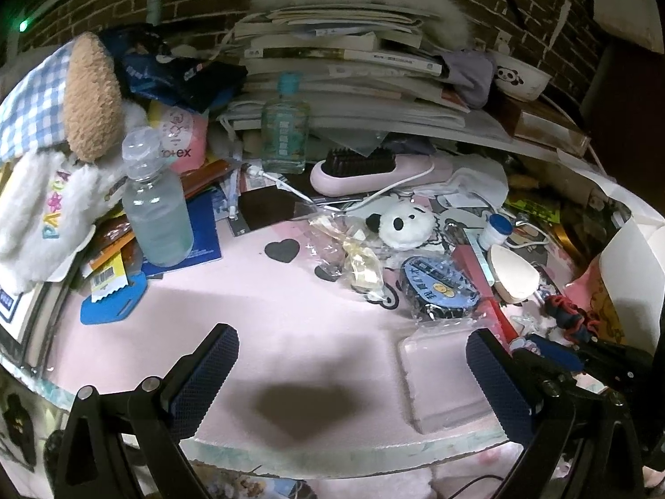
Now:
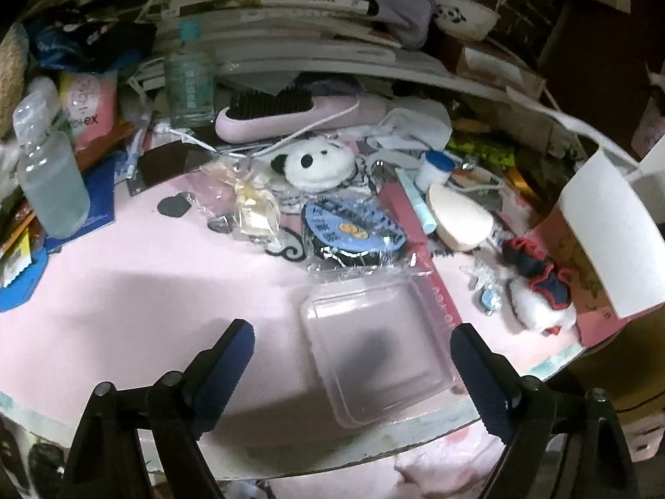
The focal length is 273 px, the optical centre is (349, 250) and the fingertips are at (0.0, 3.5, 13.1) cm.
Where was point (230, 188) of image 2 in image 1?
[337, 243]
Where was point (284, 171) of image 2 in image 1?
[378, 230]
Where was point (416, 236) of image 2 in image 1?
[485, 293]
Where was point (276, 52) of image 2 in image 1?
[365, 112]
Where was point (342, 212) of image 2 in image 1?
[433, 272]
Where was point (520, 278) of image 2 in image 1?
[557, 329]
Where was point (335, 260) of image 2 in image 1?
[433, 314]
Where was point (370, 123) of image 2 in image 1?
[440, 182]
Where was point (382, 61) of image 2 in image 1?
[454, 126]
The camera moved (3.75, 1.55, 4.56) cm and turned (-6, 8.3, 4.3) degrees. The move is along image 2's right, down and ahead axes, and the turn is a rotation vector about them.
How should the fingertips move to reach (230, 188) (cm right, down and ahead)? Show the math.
Same point in image 1: (337, 243)
Lens distortion: too large to triangulate
Depth ≈ 18.8 cm
Right of the camera ≈ -9.0 cm
Down from the camera ≈ -4.7 cm
From the fingertips = (right, down, depth) - fingertips = (-9.0, -4.7, 18.8) - (0.0, 3.5, 13.1) = (-9.0, -8.2, 5.7) cm
Would closing now pinch that exact spot? no
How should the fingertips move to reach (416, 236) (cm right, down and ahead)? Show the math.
Same point in image 1: (485, 293)
Lens distortion: too large to triangulate
Depth ≈ 18.3 cm
Right of the camera = (x - centre x) × depth / focal length = (416 - 349) × 18.3 / 273 = 4.5 cm
Down from the camera = (y - centre y) × depth / focal length = (236 - 250) × 18.3 / 273 = -0.9 cm
From the fingertips = (right, down, depth) - fingertips = (4.5, -0.9, 18.3) - (0.0, 3.5, 13.1) = (4.5, -4.4, 5.2) cm
Would closing now pinch that exact spot? no
